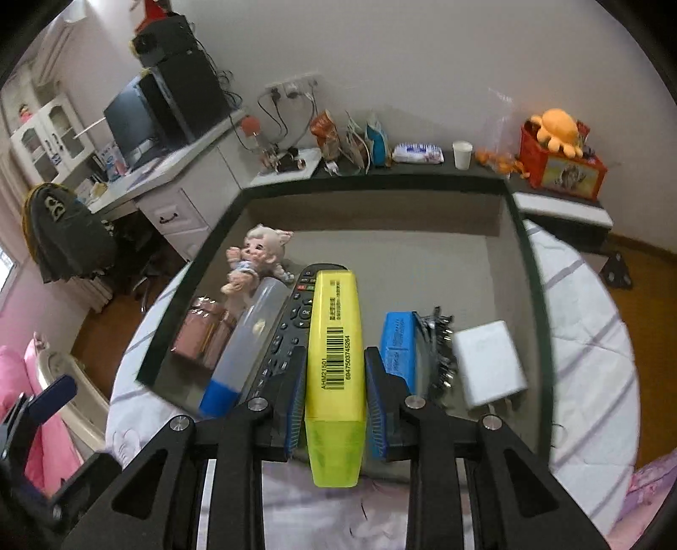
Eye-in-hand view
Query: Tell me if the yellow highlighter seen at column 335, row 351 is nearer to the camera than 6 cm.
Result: No
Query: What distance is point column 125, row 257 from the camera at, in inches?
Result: 40.2 in
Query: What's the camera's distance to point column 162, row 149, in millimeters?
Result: 890 mm
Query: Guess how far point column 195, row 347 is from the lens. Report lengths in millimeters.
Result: 182 mm
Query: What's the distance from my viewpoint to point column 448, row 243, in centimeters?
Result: 22.6 cm
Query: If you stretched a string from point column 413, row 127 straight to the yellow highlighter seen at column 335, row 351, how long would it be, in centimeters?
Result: 103.2 cm
